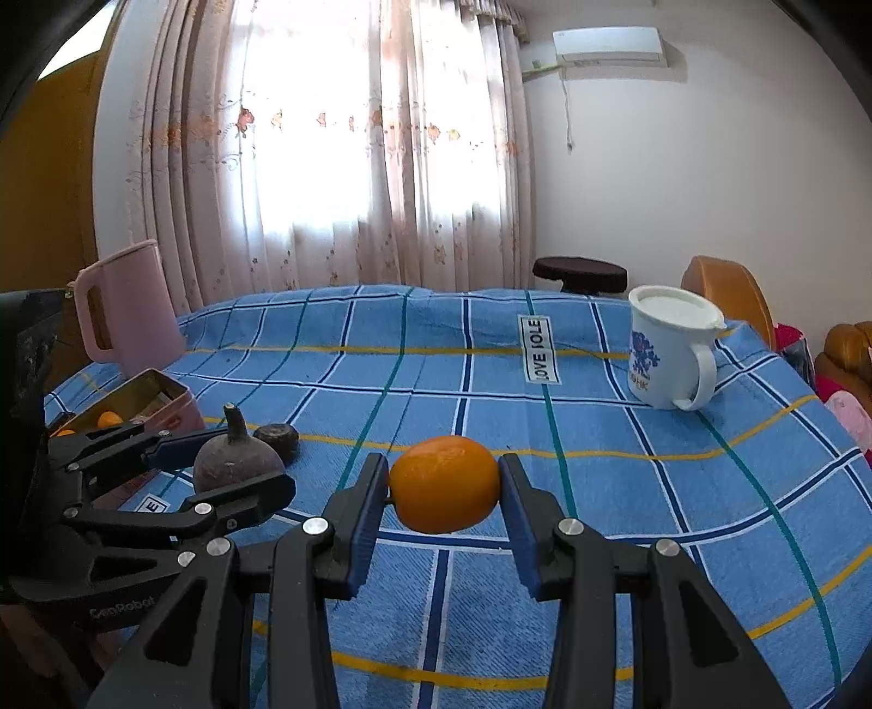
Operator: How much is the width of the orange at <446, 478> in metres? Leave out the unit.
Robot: 0.037
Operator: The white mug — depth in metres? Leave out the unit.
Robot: 0.224
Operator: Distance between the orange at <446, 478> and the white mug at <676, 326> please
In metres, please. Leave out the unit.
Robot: 0.240
